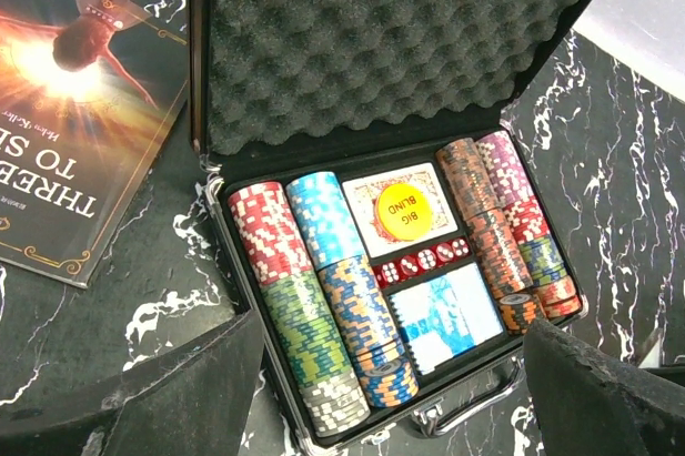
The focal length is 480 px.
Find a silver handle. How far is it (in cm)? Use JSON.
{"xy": [435, 422], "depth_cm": 37.0}
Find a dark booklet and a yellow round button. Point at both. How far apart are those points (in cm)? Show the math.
Dark booklet: pixel (63, 71), depth ≈ 32.4 cm
Yellow round button: pixel (403, 210), depth ≈ 39.1 cm
Offset across the image ≈ 24.9 cm
Depth offset = 39.1 - 32.4 = 6.7 cm
Straight-line distance = √(offset across the image² + depth offset²) = √(24.9² + 6.7²) = 25.8 cm
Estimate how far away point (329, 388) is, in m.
0.32
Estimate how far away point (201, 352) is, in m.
0.11
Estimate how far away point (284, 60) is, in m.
0.28
